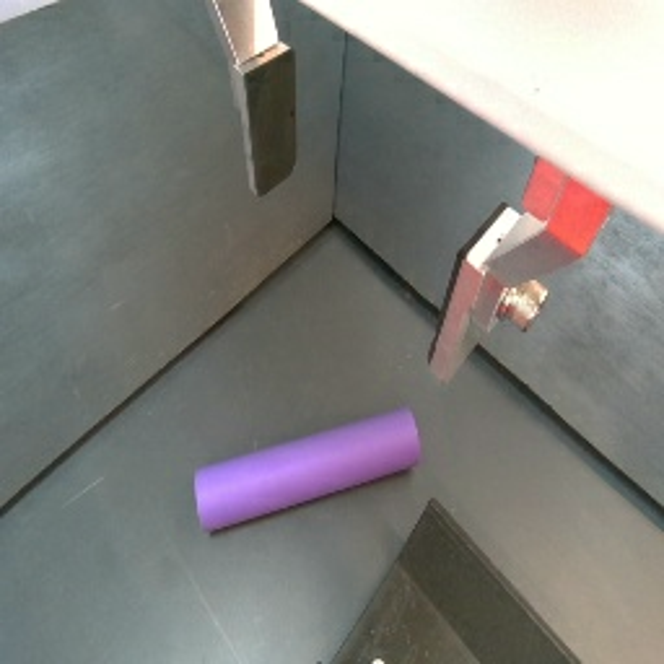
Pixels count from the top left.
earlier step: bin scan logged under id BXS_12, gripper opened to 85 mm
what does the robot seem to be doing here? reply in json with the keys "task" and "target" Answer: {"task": "picking an object out of a bin", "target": "purple cylinder"}
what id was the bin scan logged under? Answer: the bin scan was logged under BXS_12.
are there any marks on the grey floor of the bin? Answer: yes, there are a few faint, light scratches on it.
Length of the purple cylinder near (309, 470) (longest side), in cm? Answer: 14.9 centimetres
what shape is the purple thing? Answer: it's a cylinder, like a short rod.
